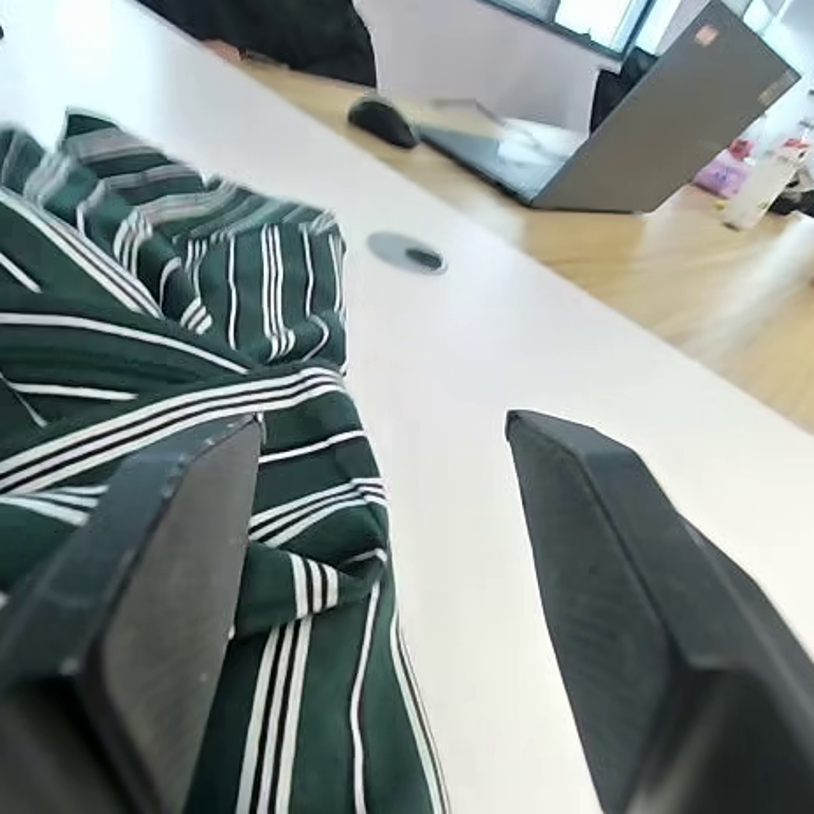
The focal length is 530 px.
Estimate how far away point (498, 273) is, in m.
0.402
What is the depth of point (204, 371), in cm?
18.2
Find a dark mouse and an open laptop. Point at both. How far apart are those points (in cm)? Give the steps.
Dark mouse: pixel (382, 122), depth: about 62.2 cm
Open laptop: pixel (646, 136), depth: about 59.9 cm
Gap in the image plane: about 29.6 cm
Depth gap = 62.2 - 59.9 = 2.3 cm
Total distance = sqrt(gap in the image plane^2 + depth gap^2) = sqrt(29.6^2 + 2.3^2) = 29.7 cm
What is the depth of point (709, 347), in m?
0.439
